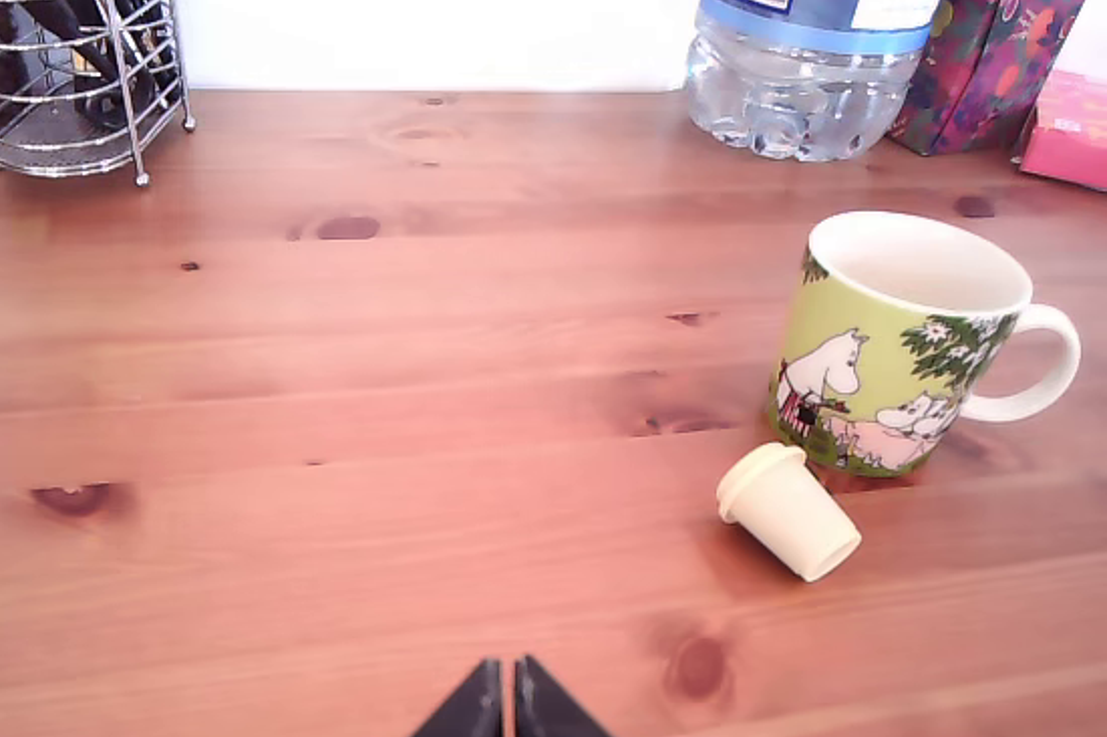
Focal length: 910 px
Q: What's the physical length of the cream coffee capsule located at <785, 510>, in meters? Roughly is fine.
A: About 0.05 m.
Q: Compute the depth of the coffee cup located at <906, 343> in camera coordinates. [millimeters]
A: I'd say 328 mm.
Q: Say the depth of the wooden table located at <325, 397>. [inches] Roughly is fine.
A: 15 in or so.
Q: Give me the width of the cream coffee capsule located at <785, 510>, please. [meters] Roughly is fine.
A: Just about 0.03 m.
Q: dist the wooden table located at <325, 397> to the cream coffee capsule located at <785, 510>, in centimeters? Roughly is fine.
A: 19 cm
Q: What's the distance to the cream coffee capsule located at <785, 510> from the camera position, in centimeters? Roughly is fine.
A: About 32 cm from the camera.
